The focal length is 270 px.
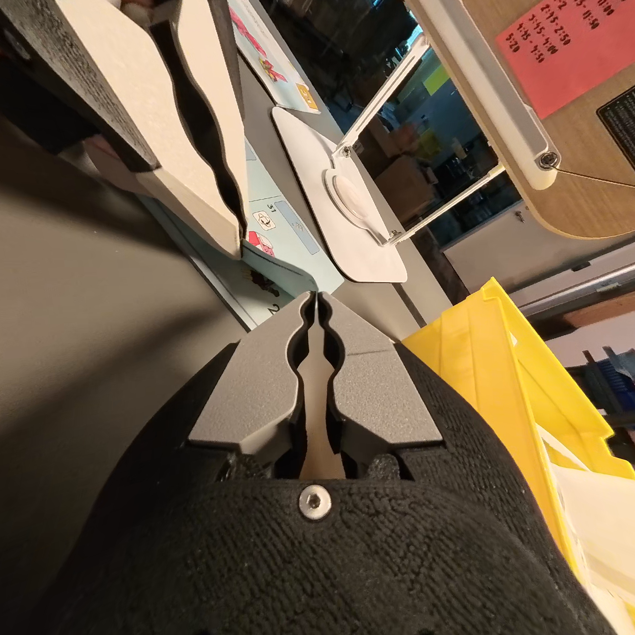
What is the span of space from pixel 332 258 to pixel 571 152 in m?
0.20

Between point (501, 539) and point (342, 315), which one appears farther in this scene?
point (342, 315)

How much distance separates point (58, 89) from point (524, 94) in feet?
0.97

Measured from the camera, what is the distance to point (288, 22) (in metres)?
2.86

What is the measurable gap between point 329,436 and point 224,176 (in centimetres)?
14.6

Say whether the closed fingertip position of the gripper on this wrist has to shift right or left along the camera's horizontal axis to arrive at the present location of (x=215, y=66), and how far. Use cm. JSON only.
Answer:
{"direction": "left", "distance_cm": 4.2}

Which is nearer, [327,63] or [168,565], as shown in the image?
[168,565]

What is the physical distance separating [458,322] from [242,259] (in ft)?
0.58

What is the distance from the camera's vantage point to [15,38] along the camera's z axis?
64mm

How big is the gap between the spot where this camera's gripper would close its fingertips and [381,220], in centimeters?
28.2

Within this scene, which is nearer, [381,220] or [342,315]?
[342,315]

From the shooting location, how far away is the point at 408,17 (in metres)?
2.63

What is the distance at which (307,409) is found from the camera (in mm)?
164

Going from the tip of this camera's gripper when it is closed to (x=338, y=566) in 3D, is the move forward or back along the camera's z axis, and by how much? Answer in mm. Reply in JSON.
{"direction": "back", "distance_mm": 111}

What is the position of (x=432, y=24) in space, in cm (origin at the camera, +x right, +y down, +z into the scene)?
(9.7, -24.6, 22.3)

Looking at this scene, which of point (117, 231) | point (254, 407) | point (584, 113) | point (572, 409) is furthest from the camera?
point (572, 409)

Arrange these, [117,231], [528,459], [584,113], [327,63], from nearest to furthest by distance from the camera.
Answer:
[528,459] → [117,231] → [584,113] → [327,63]

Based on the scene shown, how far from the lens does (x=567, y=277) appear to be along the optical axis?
3074 millimetres

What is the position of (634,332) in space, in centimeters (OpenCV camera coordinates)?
(270.8, 13.1, 227.8)

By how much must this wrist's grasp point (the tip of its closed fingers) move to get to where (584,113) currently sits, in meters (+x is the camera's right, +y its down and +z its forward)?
(0.202, -0.140, 0.048)

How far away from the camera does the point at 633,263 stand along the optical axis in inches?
109.47

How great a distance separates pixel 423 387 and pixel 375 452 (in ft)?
0.08

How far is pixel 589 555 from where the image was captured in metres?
0.17

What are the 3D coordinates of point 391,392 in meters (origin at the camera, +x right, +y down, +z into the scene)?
(0.021, 0.022, 0.077)

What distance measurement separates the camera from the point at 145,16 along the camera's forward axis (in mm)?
98

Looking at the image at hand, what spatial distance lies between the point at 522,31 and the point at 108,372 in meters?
0.36

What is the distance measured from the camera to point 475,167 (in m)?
3.52
